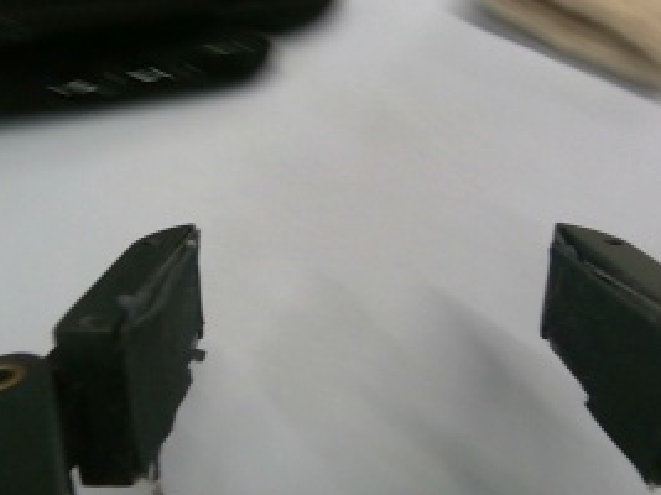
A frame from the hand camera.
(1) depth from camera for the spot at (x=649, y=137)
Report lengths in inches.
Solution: 6.0
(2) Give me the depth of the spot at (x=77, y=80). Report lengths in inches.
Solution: 6.0
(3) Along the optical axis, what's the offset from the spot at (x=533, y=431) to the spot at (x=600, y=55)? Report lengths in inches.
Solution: 1.8
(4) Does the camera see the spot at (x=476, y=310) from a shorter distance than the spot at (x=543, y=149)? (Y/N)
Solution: Y.
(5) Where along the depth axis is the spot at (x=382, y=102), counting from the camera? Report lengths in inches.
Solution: 6.3
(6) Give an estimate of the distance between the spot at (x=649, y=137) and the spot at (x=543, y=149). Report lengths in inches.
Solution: 1.2
